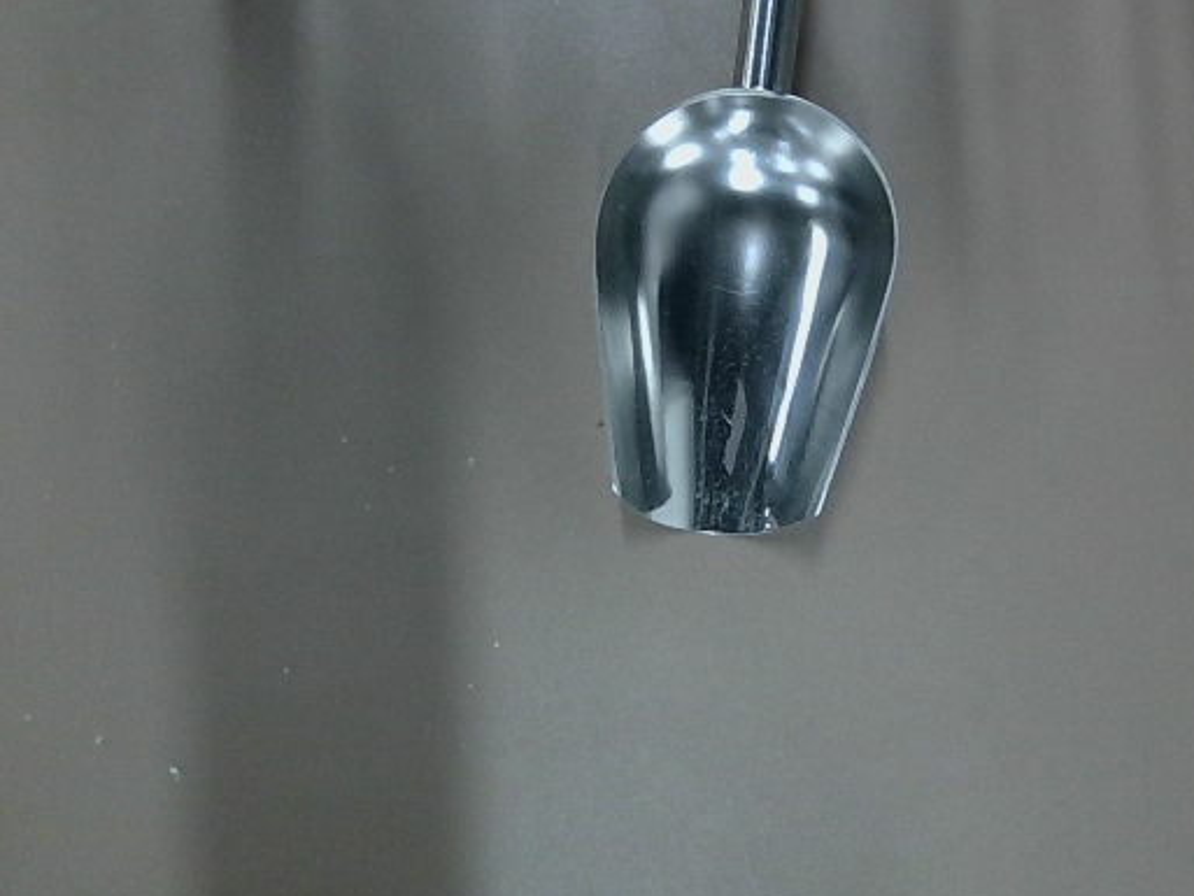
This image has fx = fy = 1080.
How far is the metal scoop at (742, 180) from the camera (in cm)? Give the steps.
True size ≈ 8.6 cm
Edges: (610, 180), (883, 180)
Size in the image = 883 - 610 = 273 px
Depth = focal length · true size / size in the image = 1080 · 8.6 / 273 = 34.0 cm
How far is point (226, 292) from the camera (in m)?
0.37
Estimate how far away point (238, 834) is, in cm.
35.9
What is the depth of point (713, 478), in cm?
35.8
